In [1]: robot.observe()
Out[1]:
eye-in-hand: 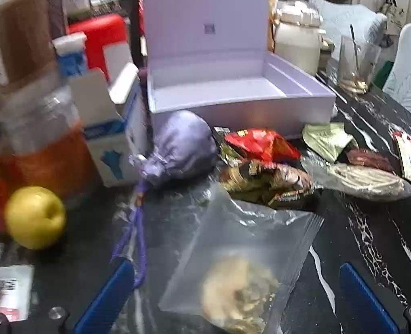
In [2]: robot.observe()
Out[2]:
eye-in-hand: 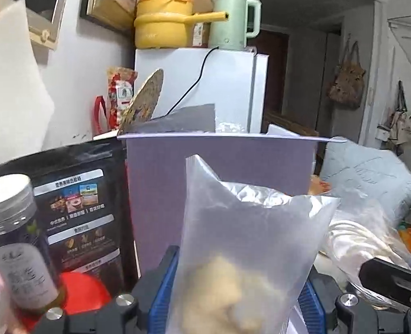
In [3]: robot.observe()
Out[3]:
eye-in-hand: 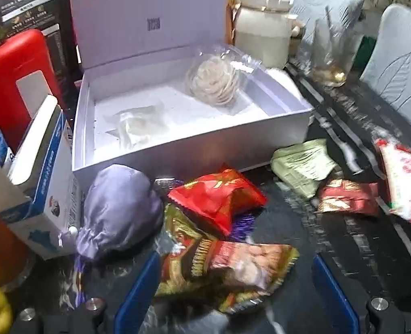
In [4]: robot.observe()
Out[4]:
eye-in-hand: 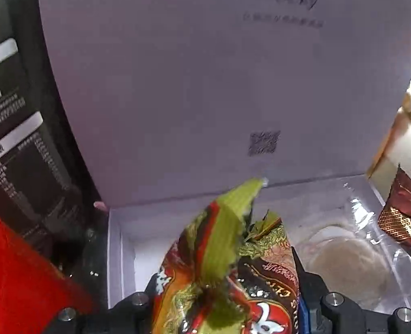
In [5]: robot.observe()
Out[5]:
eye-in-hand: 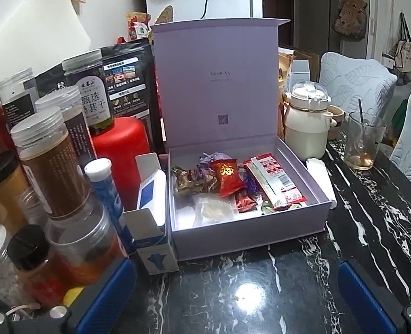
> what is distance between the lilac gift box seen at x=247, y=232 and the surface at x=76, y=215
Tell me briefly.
Approximately 207 millimeters.
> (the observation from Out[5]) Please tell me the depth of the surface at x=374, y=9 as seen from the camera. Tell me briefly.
It's about 1305 millimeters away.
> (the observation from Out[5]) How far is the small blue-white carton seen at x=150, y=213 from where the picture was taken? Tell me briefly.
243 millimeters, roughly.
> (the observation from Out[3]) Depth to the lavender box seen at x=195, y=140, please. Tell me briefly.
Around 192 millimeters.
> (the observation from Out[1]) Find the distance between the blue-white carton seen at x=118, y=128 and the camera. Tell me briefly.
I'd say 201 millimeters.
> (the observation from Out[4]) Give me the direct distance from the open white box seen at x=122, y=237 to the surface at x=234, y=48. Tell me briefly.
About 152 millimeters.
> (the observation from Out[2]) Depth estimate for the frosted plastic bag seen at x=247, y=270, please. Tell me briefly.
About 89 millimeters from the camera.
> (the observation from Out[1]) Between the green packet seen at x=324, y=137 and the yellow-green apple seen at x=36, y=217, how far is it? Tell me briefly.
Best guess: 306 millimeters.
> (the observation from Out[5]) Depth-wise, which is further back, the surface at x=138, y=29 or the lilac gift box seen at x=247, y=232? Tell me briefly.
The surface at x=138, y=29 is the farther one.
